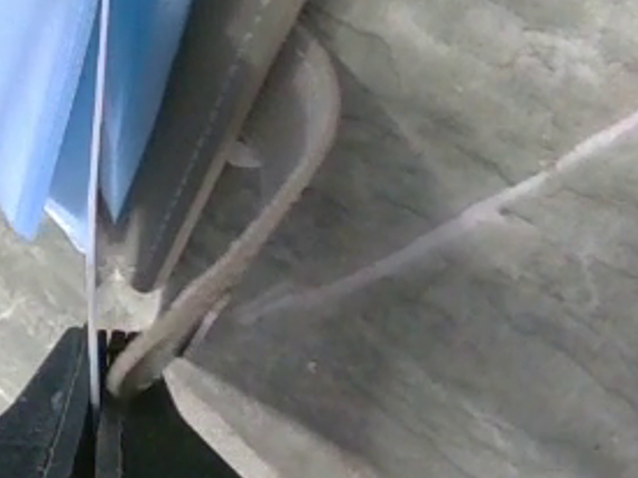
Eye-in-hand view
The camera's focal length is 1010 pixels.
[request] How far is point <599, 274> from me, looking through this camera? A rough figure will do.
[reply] Point <599, 274> sits about 0.13 metres away.
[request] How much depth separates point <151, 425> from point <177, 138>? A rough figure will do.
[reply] 0.05 metres, approximately.
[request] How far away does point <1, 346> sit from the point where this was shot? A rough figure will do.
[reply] Roughly 0.23 metres from the viewpoint.
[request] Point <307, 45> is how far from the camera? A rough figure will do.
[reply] It's roughly 0.13 metres from the lens.
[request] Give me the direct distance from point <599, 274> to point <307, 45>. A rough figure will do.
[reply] I get 0.05 metres.
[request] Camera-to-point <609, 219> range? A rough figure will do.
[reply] It's roughly 0.12 metres from the lens.
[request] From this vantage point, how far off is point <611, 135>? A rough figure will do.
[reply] About 0.12 metres.
